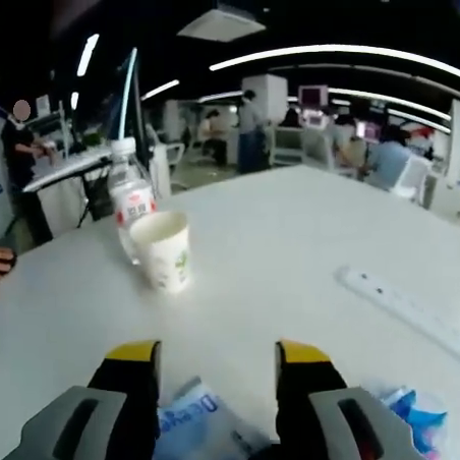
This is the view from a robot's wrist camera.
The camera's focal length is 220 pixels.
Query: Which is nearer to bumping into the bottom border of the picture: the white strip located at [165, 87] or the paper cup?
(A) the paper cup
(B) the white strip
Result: A
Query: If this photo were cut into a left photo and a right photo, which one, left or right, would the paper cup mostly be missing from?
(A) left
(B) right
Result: B
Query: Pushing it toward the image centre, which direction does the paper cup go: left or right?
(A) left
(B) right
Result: B
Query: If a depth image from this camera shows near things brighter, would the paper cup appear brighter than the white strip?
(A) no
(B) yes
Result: B
